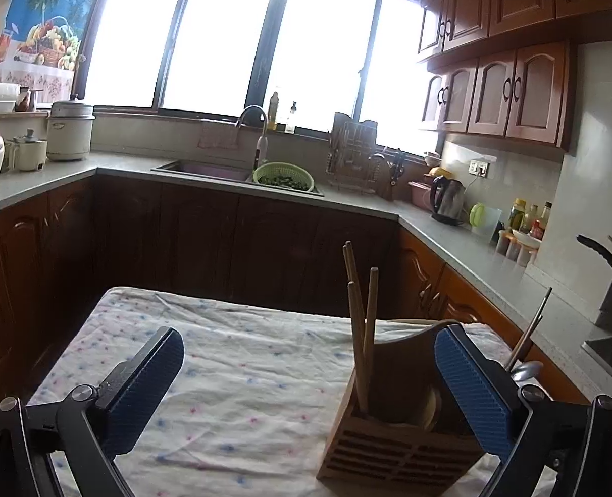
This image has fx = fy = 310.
the spot at (48, 179) depth beyond the wooden holder @ (402, 433) (metres): 0.66
farthest of the spoon @ (526, 370) and the desk @ (231, 392): desk
the spot at (456, 209) observed depth (metres): 1.45
sensor-to-spot at (333, 16) distance (metres): 1.69
